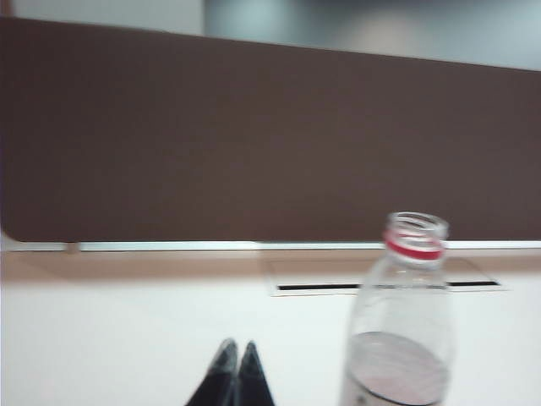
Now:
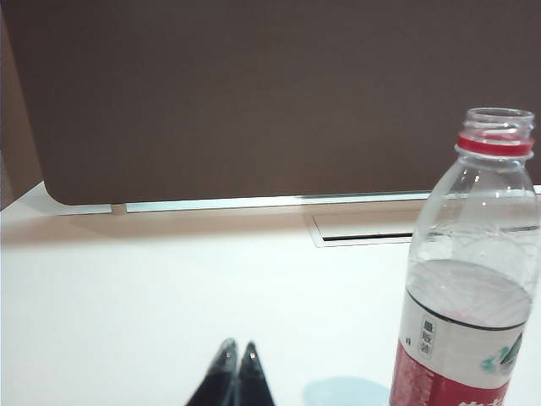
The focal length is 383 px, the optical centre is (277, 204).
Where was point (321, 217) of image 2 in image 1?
[276, 264]
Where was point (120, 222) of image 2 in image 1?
[73, 262]
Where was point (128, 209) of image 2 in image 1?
[81, 248]
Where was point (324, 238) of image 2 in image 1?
[279, 287]
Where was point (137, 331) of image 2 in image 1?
[87, 385]
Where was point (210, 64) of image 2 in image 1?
[178, 116]
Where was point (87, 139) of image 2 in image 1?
[47, 179]
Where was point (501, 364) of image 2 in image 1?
out of view
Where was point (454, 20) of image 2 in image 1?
[401, 94]
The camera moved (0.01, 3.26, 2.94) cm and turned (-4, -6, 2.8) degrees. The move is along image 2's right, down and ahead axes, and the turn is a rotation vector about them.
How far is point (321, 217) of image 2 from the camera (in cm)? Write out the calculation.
Match in image 1: (276, 264)
Lens distortion: small
With the camera's turn undone = (276, 264) rotated by (4, 6, -2.8) degrees = (318, 236)
Parallax in y = 236 − 217 = 19 px
Pixels from centre = 236 − 204 = 32 px
Depth = (focal length × move down − pixels from centre × move ahead) / parallax = (383 × 3.26 − 32 × 2.94) / 19 = (1248.58 − 94.08) / 19 = 1154.5 / 19 = 60.8 cm
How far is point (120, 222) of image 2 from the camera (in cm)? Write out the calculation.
Match in image 1: (73, 262)
Lens distortion: small
With the camera's turn undone = (73, 262) rotated by (4, 6, -2.8) degrees = (126, 241)
Parallax in y = 241 − 222 = 19 px
Pixels from centre = 241 − 204 = 37 px
Depth = (focal length × move down − pixels from centre × move ahead) / parallax = (383 × 3.26 − 37 × 2.94) / 19 = (1248.58 − 108.78) / 19 = 1139.8 / 19 = 60.0 cm
